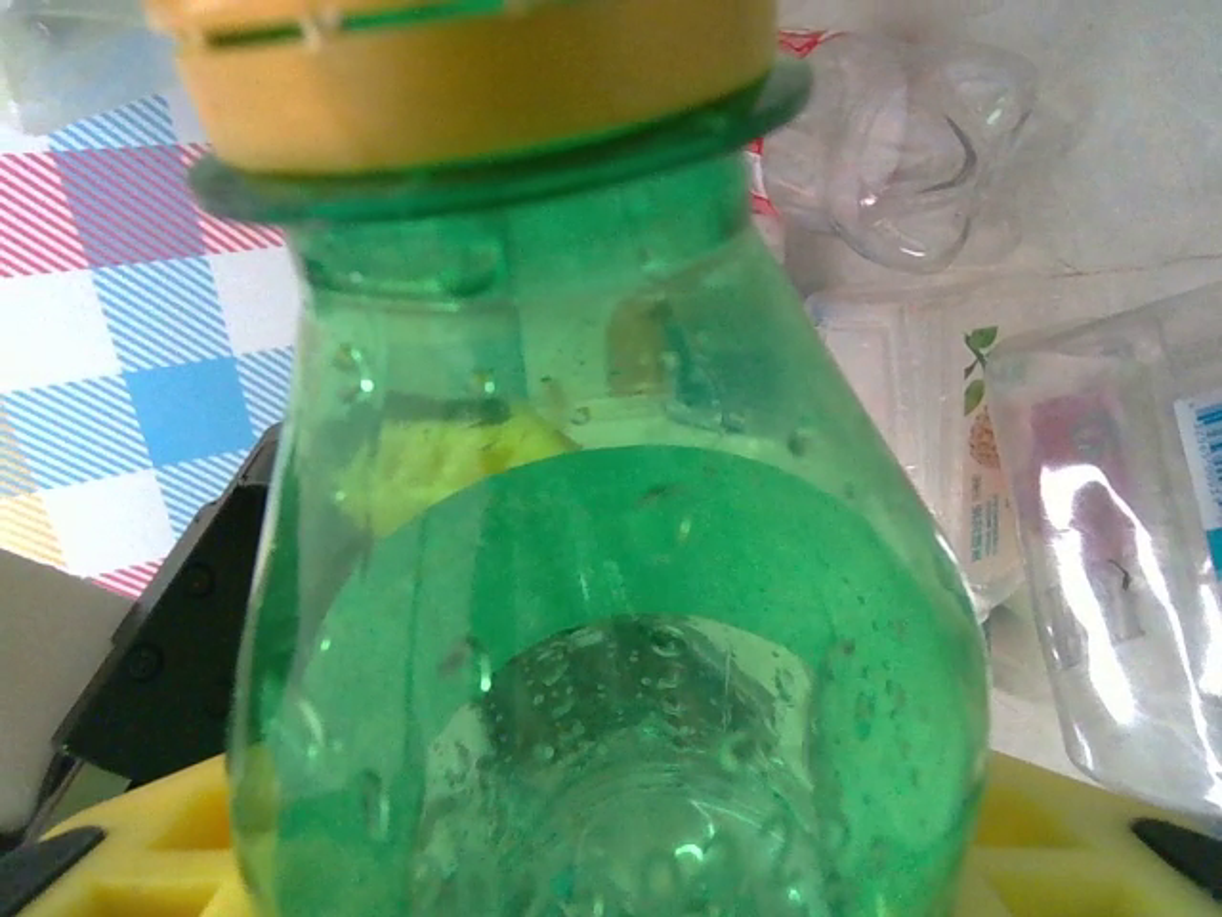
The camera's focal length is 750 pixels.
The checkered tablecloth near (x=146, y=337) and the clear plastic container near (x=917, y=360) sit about 62.9 centimetres from each other.
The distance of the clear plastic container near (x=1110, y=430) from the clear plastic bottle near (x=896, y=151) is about 9.3 centimetres.
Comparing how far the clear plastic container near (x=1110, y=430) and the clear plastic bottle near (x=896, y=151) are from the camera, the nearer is the clear plastic container.
